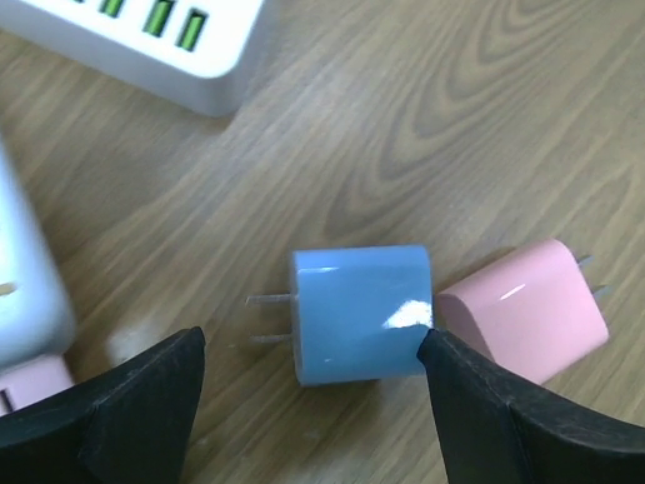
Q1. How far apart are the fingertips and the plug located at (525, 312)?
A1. 68 millimetres

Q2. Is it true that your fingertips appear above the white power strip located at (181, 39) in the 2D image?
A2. no

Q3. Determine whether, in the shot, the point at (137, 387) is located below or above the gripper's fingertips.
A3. below

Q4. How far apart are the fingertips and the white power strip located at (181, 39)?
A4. 93 millimetres

